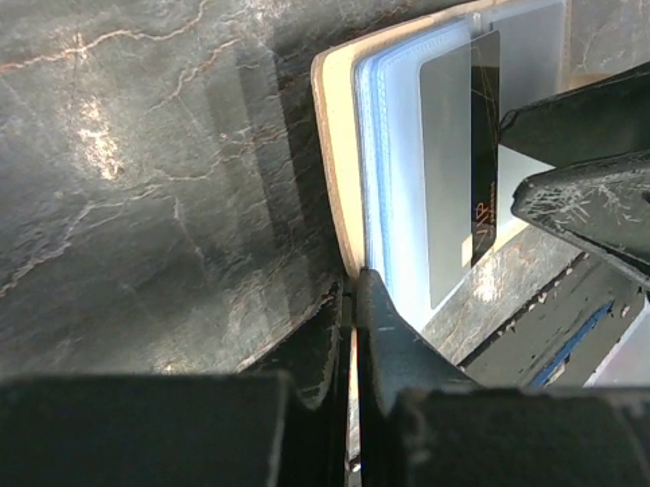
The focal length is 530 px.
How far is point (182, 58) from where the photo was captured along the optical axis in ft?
0.374

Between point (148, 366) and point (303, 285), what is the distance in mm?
49

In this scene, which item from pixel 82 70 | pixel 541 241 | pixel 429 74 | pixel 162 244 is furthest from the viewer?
pixel 541 241

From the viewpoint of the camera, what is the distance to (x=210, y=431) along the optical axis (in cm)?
3.3

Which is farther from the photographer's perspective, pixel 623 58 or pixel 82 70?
pixel 623 58

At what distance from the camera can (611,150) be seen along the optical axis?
192 millimetres

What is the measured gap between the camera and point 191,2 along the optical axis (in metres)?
0.112

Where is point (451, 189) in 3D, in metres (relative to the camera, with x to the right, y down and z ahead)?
(0.042, -0.018, 0.172)

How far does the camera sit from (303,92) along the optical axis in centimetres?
13.8

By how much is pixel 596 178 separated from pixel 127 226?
123mm

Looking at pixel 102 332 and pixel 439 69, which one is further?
pixel 439 69

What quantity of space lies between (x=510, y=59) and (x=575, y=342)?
0.720ft

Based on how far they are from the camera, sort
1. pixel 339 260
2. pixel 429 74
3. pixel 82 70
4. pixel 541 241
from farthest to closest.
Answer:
pixel 541 241 → pixel 339 260 → pixel 429 74 → pixel 82 70

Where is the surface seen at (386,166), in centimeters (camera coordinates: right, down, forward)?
(1.7, -2.1, 14.0)

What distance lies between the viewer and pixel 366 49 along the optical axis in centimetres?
12.8

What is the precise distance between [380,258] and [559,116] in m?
0.096

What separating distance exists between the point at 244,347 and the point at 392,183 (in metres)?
0.062

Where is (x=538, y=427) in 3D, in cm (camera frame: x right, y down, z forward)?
(1.3, 1.1, 3.2)

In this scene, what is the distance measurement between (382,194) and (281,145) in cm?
3.0

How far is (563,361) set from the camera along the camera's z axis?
1.060 feet

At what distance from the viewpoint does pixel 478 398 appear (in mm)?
33

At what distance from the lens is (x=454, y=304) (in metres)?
0.223

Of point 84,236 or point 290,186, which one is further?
point 290,186
